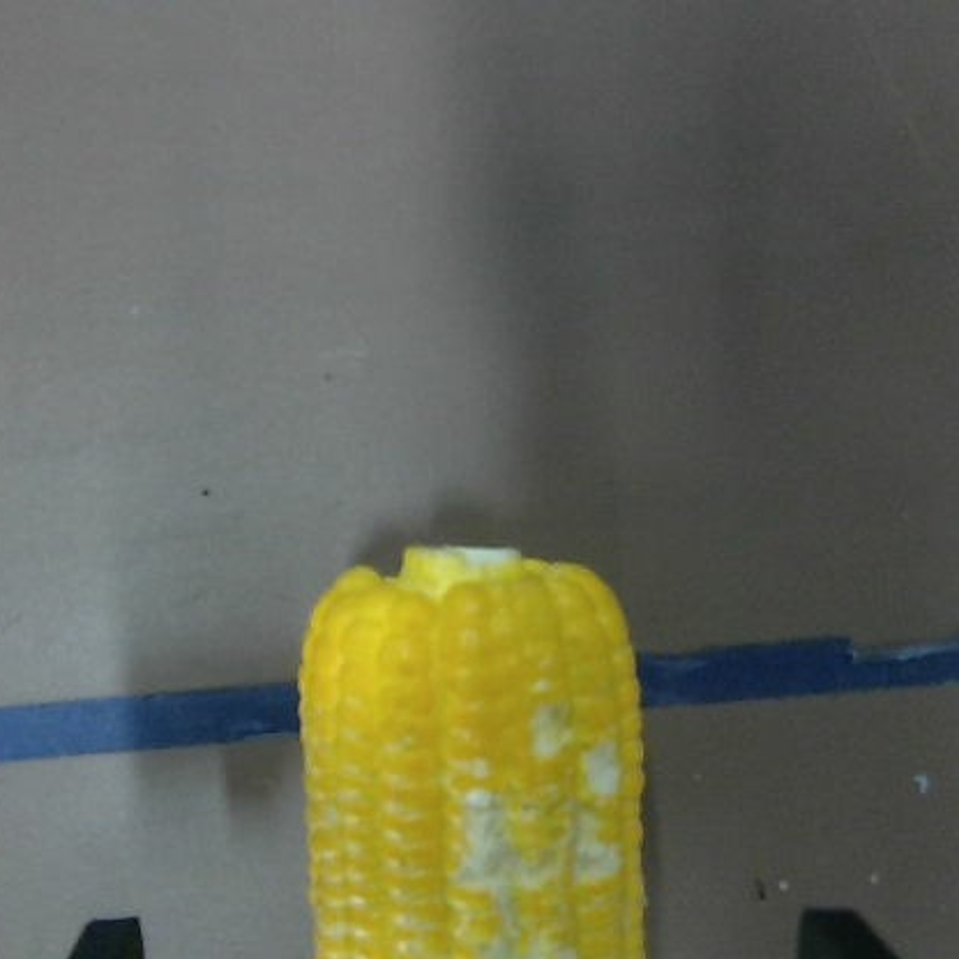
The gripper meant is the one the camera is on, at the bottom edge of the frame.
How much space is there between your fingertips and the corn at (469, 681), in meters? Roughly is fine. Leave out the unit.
0.04

